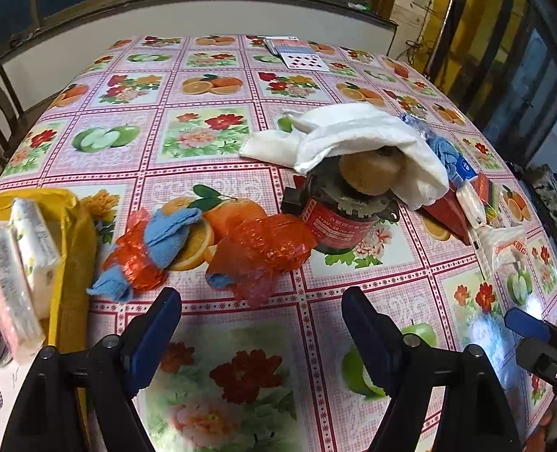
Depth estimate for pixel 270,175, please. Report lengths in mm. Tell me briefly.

In camera coordinates, pixel 270,175 has a depth of 222 mm.

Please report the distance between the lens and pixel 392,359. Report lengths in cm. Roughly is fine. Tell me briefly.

From where the picture was taken, pixel 392,359 is about 7 cm away.

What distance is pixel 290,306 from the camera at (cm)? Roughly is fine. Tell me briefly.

Pixel 290,306 has a depth from the camera of 16 cm.

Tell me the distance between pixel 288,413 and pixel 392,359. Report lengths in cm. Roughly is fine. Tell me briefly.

The straight-line distance between pixel 288,413 and pixel 392,359 is 9 cm.

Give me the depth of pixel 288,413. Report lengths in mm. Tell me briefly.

Pixel 288,413 sits 119 mm from the camera.

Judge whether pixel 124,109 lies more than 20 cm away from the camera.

Yep.

